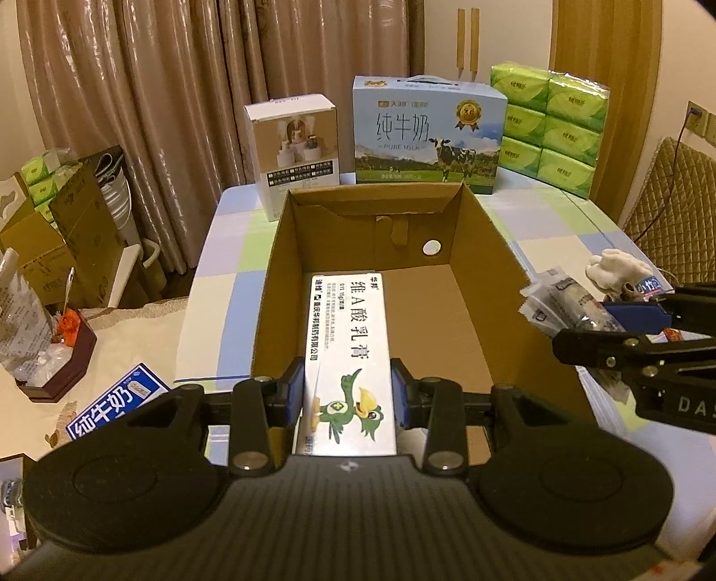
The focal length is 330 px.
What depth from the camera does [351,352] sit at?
148 mm

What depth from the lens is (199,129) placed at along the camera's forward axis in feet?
4.05

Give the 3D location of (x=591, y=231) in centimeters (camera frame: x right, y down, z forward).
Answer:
(46.7, -10.2, 51.5)

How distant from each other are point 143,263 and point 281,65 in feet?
3.37

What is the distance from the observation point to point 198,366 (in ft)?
1.15

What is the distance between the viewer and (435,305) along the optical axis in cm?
40.4

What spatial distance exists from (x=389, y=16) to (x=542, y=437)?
60.10 inches

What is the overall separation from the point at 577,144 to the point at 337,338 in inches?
27.47

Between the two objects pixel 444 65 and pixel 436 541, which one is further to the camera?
pixel 444 65

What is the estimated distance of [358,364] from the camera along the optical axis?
143 millimetres

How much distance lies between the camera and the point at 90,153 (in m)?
1.16

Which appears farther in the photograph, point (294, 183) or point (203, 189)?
point (203, 189)

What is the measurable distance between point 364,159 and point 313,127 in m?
0.13

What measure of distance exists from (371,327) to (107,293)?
1.11m

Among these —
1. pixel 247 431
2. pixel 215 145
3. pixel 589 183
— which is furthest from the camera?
pixel 215 145

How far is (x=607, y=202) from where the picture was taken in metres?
0.85

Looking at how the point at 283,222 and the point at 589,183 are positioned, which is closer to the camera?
the point at 283,222

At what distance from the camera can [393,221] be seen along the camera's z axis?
40.3 centimetres

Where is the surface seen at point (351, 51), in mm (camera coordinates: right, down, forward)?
(9, -967, 1141)

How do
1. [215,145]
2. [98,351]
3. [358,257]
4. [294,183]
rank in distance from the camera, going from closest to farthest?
1. [358,257]
2. [294,183]
3. [98,351]
4. [215,145]

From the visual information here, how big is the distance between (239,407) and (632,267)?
1.637 feet

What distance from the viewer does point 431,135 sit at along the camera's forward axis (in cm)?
53.5

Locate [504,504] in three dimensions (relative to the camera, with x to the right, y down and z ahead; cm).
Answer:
(2.7, 3.8, 4.4)
